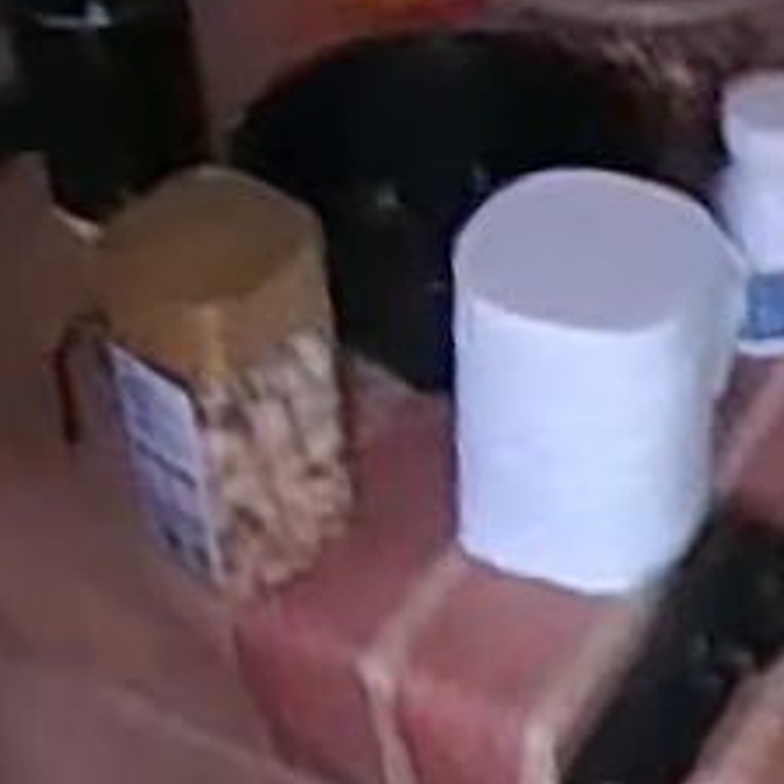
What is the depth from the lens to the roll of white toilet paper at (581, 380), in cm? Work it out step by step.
Edge pixels: (600, 169), (600, 594)
True size parallel to the image plane ≈ 15.0 cm
Size in pixels = 594 - 169 = 425 px
Focal length ≈ 2110 px
Depth = focal length * true size / size in pixels = 2110 * 15.0 / 425 = 74.5 cm
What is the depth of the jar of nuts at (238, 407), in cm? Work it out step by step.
Edge pixels: (192, 168), (254, 593)
True size parallel to the image plane ≈ 15.2 cm
Size in pixels = sqrt((254 - 192)^2 + (593 - 168)^2) = 429 px
Depth = focal length * true size / size in pixels = 2110 * 15.2 / 429 = 74.8 cm
